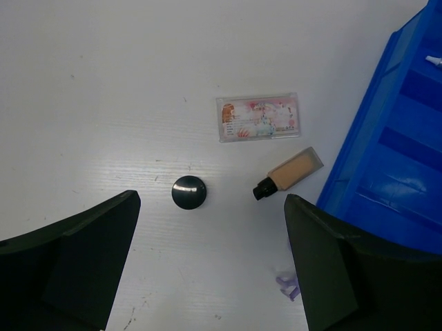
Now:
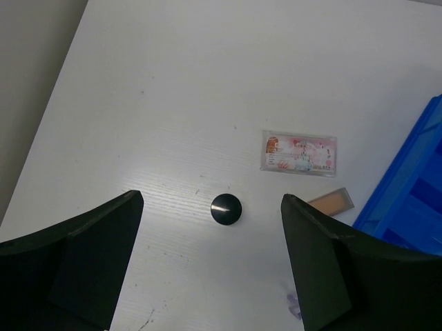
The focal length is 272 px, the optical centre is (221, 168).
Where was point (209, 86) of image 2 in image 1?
[148, 57]
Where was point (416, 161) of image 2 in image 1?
[380, 107]
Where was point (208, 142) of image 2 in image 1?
[158, 121]
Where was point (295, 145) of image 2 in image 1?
[253, 108]
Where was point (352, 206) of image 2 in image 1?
[321, 165]
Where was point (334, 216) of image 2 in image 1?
[305, 179]
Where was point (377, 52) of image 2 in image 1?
out of view
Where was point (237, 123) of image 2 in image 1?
[187, 95]
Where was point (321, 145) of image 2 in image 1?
[281, 105]
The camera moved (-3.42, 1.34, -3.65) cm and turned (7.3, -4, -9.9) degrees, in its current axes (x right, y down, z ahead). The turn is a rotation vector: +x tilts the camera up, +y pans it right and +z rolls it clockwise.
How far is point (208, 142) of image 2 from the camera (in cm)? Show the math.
In image 1: (158, 121)
Lens distortion: small
Without the rotation = (158, 121) rotated by (-7.3, 4, 9.9) degrees = (184, 148)
Shift in x = 184 - 208 = -24 px
Pixels from centre = 184 - 221 = -37 px
Depth = (focal length * move right - pixels from centre * move ahead) / shift = (272 * (-3.42) - (-37) * (-3.65)) / (-24) = (-930.24 - 135.05) / (-24) = -1065.29 / (-24) = 44.4 cm
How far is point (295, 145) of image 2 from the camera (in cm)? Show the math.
In image 1: (253, 108)
Lens distortion: small
Without the rotation = (253, 108) rotated by (-7.3, 4, 9.9) degrees = (278, 151)
Shift in x = 278 - 295 = -17 px
Pixels from centre = 278 - 221 = 57 px
Depth = (focal length * move right - pixels from centre * move ahead) / shift = (272 * (-3.42) - 57 * (-3.65)) / (-17) = (-930.24 - (-208.05)) / (-17) = -722.19 / (-17) = 42.5 cm
